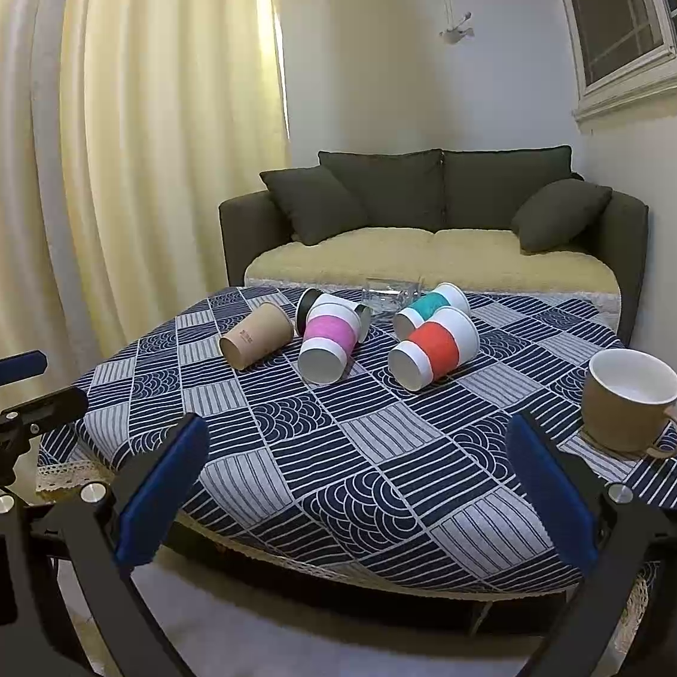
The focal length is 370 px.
In terms of distance to the camera, between the brown mug at [630, 400] and the red-banded cup at [433, 347] the larger belongs to the red-banded cup.
Looking at the pink-banded cup at [329, 337] and the blue-and-white patterned cloth at [359, 457], what sits nearer the lens is the blue-and-white patterned cloth.
Width-wise, the brown paper cup at [256, 335] comes in at 6.0 cm.
The brown paper cup at [256, 335] lies at roughly 46.4 cm from the camera.
